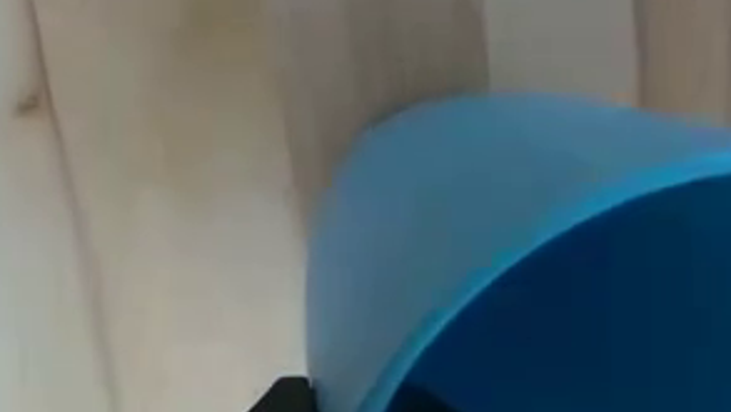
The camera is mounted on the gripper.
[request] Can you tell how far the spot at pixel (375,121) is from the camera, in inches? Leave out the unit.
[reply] 7.0
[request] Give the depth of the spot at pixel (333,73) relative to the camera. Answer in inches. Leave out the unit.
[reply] 6.8
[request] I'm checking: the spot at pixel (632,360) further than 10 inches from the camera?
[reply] no
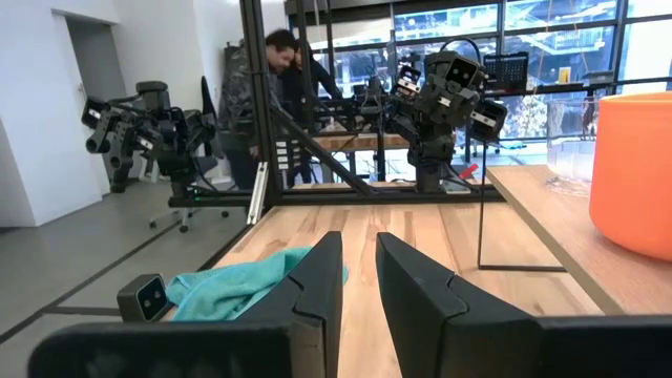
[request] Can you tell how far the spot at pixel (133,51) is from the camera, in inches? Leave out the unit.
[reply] 172.7
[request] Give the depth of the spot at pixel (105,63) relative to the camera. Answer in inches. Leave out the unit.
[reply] 171.6
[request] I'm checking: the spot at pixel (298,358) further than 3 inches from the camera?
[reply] no
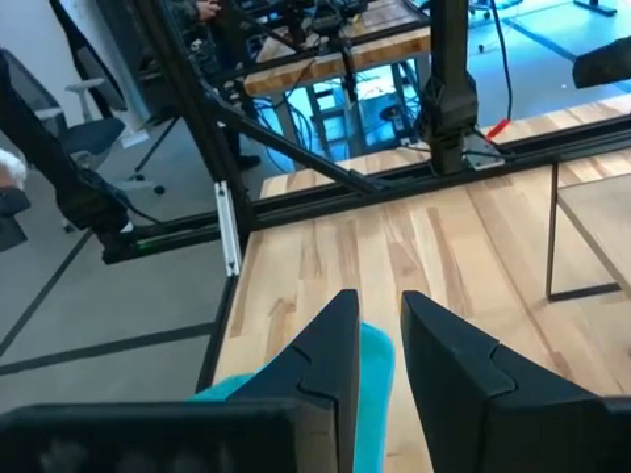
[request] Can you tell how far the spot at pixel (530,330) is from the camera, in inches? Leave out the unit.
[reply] 17.6
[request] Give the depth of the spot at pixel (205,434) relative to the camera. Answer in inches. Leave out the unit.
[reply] 1.4
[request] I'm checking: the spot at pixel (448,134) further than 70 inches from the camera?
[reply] no
